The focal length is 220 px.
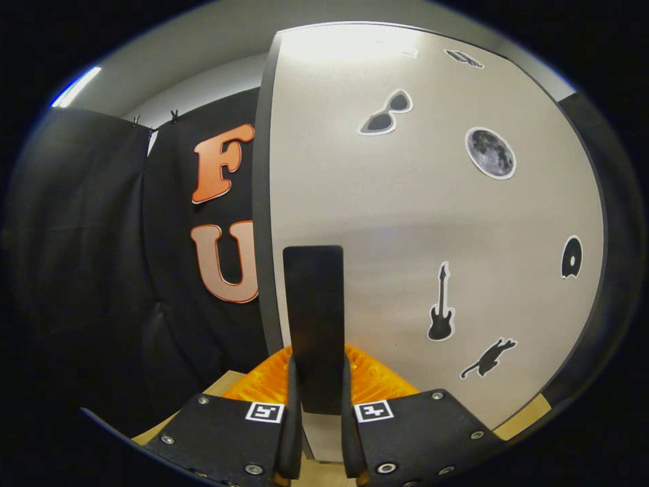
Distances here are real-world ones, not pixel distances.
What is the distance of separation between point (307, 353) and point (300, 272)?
48mm

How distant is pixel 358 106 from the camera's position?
0.12 metres

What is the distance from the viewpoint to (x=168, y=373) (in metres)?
0.51

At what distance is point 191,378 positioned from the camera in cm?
54.3

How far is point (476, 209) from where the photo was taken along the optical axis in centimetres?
10.6

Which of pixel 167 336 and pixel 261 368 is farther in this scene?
pixel 167 336

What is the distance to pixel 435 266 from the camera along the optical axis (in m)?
0.12

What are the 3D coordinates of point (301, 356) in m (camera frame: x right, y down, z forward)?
(-0.012, 0.065, 0.097)

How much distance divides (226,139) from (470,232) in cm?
50.5

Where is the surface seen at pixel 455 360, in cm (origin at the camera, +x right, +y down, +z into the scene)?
(9.4, 9.2, 11.2)

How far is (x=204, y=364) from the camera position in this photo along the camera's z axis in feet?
1.83

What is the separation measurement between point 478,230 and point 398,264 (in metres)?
0.06

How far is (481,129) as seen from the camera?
99mm

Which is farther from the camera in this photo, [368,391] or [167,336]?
[167,336]

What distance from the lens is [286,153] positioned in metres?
0.13

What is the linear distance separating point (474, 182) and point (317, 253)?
0.11 m
